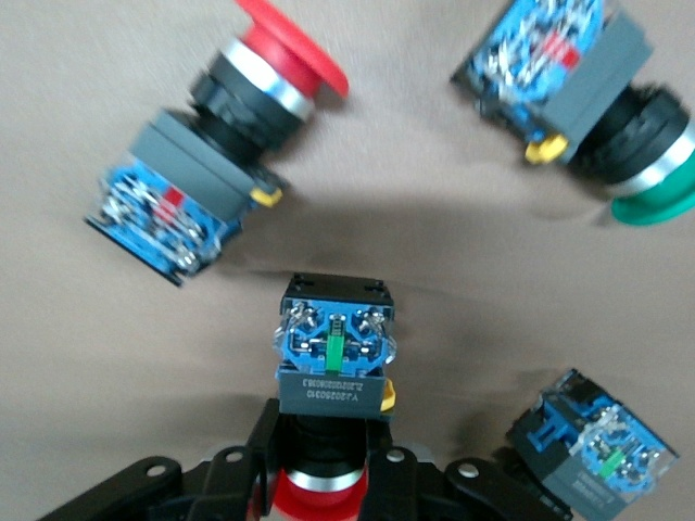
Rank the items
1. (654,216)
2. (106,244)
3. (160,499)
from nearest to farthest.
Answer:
1. (160,499)
2. (654,216)
3. (106,244)

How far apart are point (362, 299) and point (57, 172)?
0.110 meters

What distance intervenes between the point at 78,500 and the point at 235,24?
0.137m

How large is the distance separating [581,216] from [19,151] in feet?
0.633

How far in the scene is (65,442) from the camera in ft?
0.534

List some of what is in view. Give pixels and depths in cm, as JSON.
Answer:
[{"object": "red button", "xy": [324, 500], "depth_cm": 13.7}]

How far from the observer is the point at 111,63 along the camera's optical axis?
131 millimetres

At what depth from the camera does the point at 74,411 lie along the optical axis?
160mm

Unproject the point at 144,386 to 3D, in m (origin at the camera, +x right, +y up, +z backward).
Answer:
(-0.078, -0.046, -0.159)

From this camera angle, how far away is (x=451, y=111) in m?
0.139

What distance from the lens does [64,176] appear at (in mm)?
139

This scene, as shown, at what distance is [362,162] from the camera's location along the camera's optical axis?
142 mm

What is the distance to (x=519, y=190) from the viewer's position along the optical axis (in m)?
0.147

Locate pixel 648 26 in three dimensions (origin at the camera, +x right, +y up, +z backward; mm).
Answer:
(96, 77, -135)

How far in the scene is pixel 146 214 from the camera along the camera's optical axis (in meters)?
0.116

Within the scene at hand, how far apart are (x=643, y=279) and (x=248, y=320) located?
0.149m

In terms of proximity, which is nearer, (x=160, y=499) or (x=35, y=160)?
(x=160, y=499)
